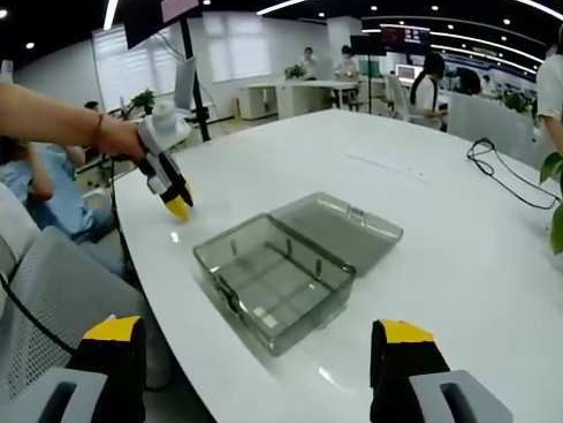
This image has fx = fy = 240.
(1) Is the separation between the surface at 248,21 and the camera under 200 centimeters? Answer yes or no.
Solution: no
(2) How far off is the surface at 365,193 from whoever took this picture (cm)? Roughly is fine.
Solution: 46 centimeters
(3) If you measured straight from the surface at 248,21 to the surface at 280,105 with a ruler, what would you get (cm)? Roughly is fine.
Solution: 274 centimeters
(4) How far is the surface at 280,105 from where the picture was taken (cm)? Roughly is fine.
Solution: 396 centimeters
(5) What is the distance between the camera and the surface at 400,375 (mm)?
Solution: 91 millimeters
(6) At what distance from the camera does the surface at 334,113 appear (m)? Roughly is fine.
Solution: 1.19 meters
